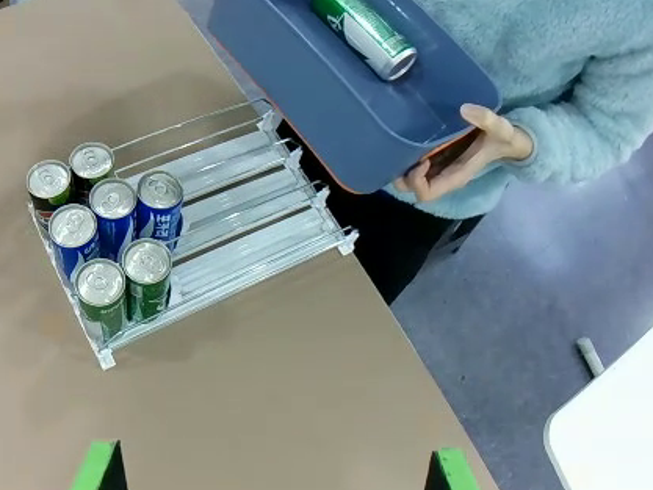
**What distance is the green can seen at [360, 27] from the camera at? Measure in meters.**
Approximately 0.597 meters.

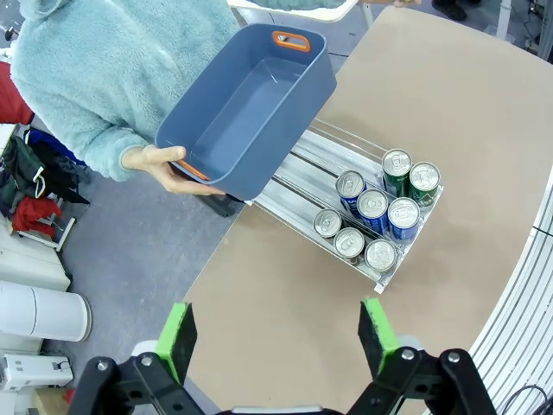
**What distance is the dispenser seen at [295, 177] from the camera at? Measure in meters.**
Approximately 0.716 meters.

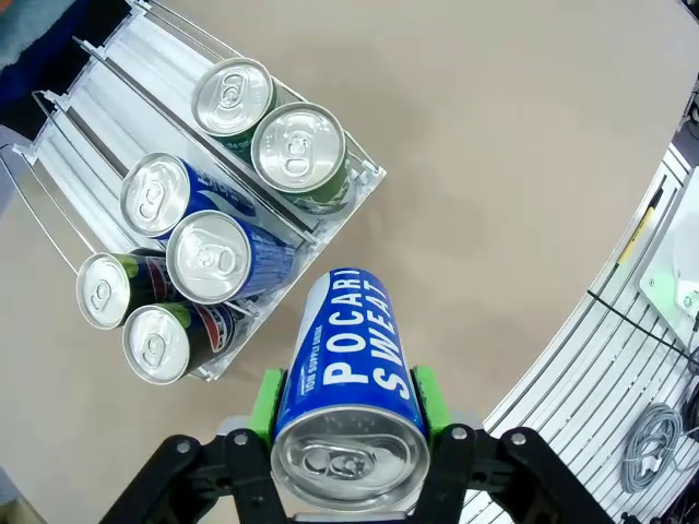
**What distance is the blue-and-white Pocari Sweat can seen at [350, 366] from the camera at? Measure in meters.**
Approximately 0.121 meters.

